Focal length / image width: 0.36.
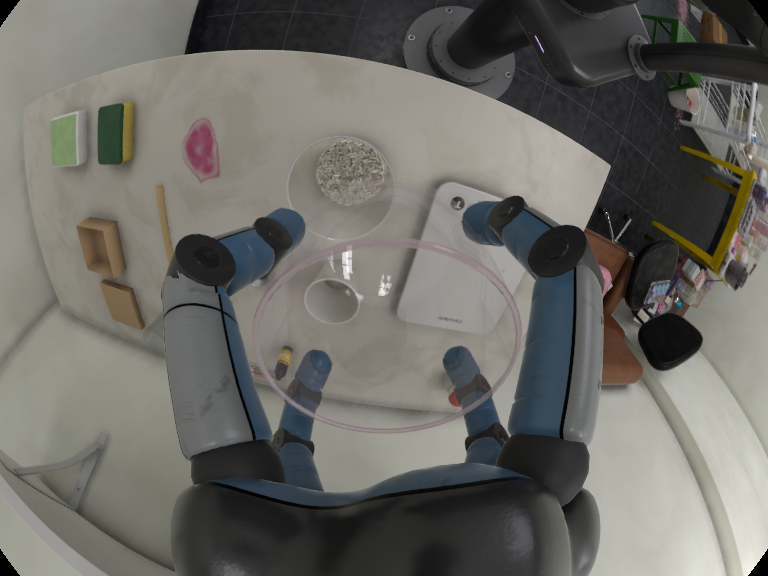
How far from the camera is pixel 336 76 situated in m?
0.255

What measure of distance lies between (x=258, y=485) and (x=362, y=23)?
1343 mm

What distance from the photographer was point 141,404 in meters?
0.396

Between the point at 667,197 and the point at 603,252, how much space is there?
1.052 metres

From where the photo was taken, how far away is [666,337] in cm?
81.9

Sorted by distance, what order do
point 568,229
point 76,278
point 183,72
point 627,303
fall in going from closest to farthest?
point 568,229
point 183,72
point 76,278
point 627,303

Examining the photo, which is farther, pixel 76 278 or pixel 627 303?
pixel 627 303

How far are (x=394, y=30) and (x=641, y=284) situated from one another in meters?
1.581

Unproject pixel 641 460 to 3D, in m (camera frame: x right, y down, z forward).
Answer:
(0.856, 0.573, 0.515)

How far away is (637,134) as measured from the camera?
3.092ft

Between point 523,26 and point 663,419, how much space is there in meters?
1.467

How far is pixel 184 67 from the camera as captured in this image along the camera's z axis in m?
0.220

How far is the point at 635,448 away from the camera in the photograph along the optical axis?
0.558 metres

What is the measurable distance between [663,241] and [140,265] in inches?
71.58

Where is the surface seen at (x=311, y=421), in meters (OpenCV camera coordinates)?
(-0.038, 0.070, 0.132)

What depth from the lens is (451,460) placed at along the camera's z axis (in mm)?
506

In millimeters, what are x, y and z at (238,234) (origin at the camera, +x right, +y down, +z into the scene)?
(-44, -16, 76)

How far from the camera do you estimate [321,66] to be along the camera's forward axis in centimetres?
24.7

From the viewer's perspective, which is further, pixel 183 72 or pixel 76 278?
pixel 76 278

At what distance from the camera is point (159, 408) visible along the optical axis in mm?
410

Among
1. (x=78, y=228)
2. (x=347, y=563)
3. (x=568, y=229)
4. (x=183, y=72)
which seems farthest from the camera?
(x=78, y=228)

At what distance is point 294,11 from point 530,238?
4.552 ft
